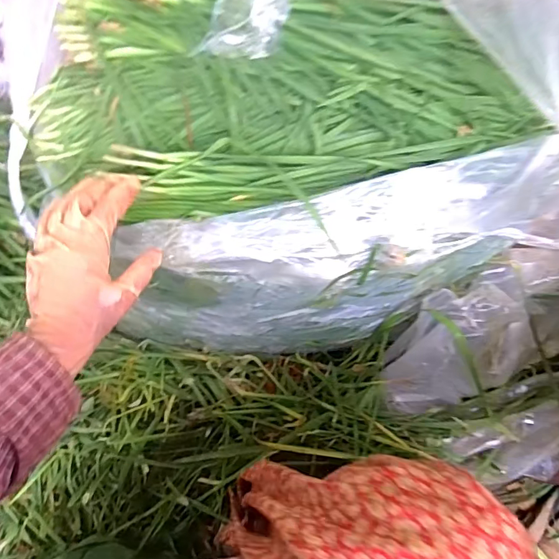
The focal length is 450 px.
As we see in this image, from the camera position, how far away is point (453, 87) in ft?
1.64

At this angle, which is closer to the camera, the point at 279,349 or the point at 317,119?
the point at 317,119

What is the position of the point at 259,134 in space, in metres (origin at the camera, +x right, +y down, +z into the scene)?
(-0.024, -0.148, 0.484)

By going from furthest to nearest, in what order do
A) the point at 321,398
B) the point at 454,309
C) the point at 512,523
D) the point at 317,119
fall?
the point at 321,398 > the point at 454,309 > the point at 317,119 > the point at 512,523

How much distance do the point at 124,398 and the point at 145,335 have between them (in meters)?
0.10

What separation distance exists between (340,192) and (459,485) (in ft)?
0.87

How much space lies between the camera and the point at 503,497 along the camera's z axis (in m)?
0.70

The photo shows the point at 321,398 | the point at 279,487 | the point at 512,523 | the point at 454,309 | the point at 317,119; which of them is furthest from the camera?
the point at 321,398

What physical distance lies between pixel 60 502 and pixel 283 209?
0.57 metres

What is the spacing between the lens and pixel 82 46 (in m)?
0.48

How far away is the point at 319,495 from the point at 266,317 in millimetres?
267

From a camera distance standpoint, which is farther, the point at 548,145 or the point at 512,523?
the point at 548,145

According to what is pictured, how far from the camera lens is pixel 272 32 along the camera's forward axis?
45.0 centimetres

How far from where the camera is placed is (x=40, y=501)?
62.6 cm

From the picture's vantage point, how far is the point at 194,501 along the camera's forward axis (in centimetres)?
63.3

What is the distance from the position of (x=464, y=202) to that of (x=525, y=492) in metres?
0.50

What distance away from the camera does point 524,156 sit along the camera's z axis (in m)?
0.46

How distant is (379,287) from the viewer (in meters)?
0.55

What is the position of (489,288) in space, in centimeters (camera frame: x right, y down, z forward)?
(25.9, 1.5, 59.0)

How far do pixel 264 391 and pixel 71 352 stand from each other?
39.4 centimetres

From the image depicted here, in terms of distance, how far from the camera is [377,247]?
18.01 inches

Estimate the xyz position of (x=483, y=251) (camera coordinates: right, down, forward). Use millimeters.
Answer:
(240, -29, 566)

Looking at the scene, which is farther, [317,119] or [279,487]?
[317,119]
